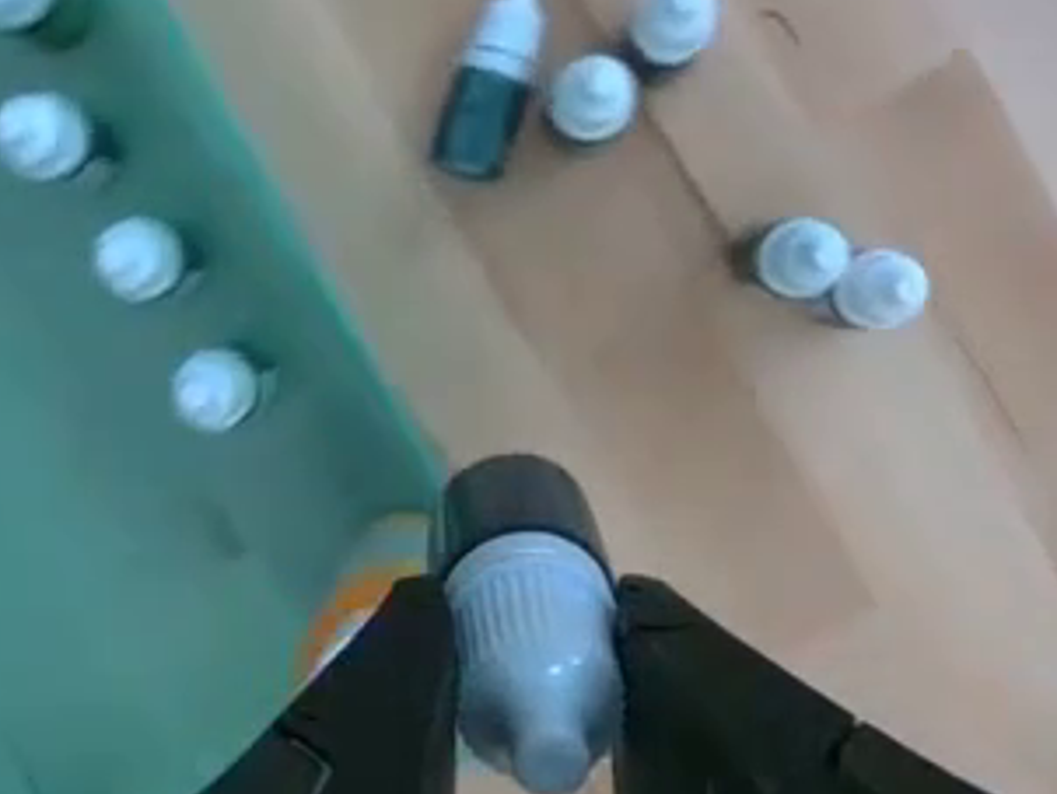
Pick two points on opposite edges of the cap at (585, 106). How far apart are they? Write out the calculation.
True size: about 2.0 cm
Opposite edges: (560, 132), (624, 68)
Size in pixels = sqrt((624 - 560)^2 + (132 - 68)^2) = 91 px
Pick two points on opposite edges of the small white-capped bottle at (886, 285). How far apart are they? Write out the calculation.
True size: about 1.9 cm
Opposite edges: (857, 327), (907, 256)
Size in pixels = sqrt((907 - 857)^2 + (327 - 256)^2) = 87 px
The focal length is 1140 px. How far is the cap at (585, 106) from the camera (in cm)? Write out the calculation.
Distance = focal length * true size / size in pixels = 1140 * 2.0 / 91 = 25.1 cm
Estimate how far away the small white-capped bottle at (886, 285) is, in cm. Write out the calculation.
Distance = focal length * true size / size in pixels = 1140 * 1.9 / 87 = 24.9 cm
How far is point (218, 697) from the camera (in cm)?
30.2
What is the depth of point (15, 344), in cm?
29.2
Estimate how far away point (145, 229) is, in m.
0.251
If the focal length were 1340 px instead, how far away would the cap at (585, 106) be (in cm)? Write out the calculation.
Distance = focal length * true size / size in pixels = 1340 * 2.0 / 91 = 29.5 cm
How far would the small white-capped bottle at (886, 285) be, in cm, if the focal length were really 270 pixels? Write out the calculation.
Distance = focal length * true size / size in pixels = 270 * 1.9 / 87 = 5.9 cm
